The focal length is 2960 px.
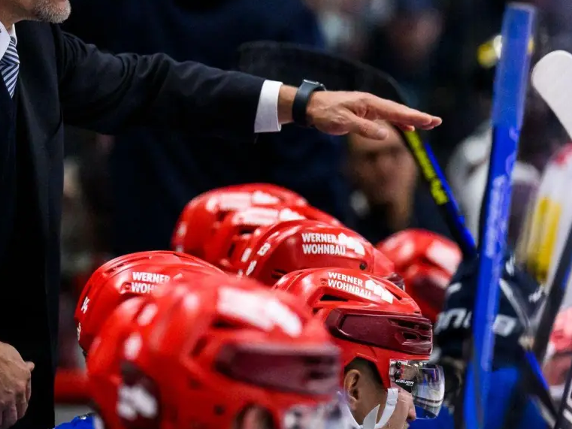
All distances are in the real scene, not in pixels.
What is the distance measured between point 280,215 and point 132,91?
635 millimetres

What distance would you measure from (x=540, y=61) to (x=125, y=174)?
299cm

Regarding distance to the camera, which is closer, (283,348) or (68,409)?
(283,348)

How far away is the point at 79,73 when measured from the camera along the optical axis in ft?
20.4

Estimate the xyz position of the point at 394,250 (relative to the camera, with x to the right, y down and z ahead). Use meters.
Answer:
(0.28, 0.09, 7.76)

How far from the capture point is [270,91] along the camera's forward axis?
624 centimetres

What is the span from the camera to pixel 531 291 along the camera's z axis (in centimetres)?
682

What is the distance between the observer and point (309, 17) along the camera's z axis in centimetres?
859

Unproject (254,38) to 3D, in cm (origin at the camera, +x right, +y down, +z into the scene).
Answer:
(-9, -50, 836)

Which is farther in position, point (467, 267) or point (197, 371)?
point (467, 267)

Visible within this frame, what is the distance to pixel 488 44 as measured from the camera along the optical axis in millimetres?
11513

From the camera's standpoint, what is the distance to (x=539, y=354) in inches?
254

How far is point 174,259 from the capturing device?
5.67 meters

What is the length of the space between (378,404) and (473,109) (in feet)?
25.5

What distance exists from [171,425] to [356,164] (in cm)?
636

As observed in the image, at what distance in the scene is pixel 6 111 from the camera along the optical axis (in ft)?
18.3

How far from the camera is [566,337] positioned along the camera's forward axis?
6314mm

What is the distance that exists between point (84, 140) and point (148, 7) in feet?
11.2

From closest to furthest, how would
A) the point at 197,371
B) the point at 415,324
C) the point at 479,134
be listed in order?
the point at 197,371 < the point at 415,324 < the point at 479,134

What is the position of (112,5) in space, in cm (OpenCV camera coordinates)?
(-51, -61, 860)

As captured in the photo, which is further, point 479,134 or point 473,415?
point 479,134

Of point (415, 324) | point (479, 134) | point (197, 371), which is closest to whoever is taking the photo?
point (197, 371)

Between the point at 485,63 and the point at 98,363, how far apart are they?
784cm
